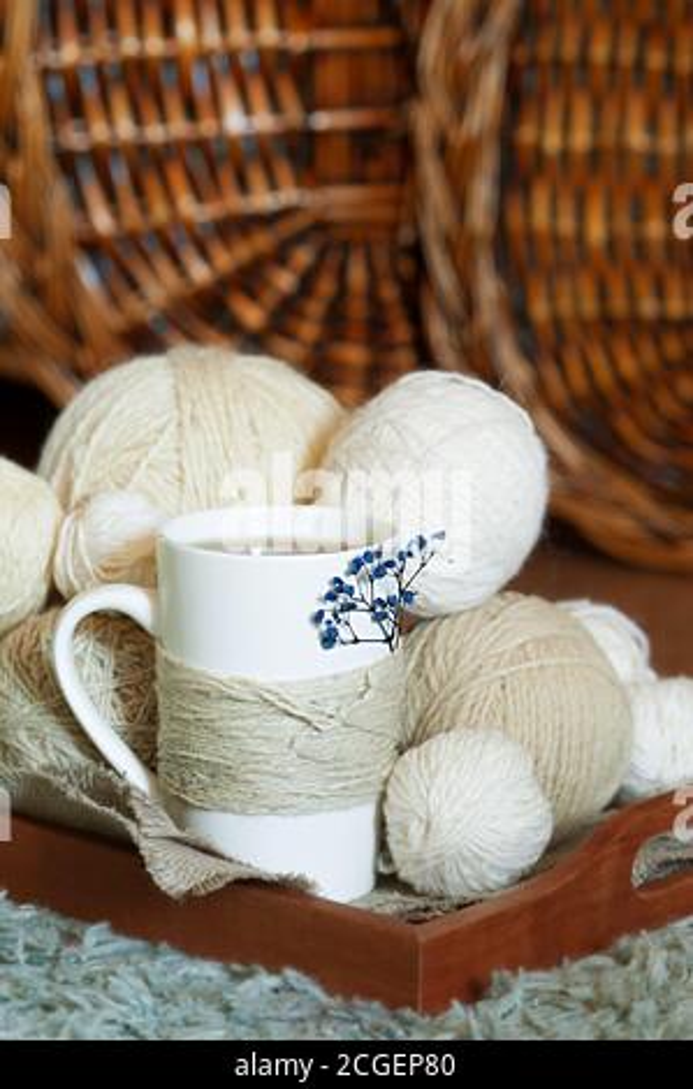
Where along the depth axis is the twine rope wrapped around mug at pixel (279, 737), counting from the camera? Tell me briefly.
That's 1.07m.
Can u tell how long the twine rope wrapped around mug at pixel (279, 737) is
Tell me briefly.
It measures roughly 0.09m.
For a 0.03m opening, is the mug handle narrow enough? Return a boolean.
false
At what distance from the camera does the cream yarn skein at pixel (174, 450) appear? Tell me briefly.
Roughly 1.20m from the viewpoint.
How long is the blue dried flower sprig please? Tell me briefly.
It's 0.06m long.
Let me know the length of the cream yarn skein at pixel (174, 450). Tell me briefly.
I make the cream yarn skein at pixel (174, 450) about 0.11m.
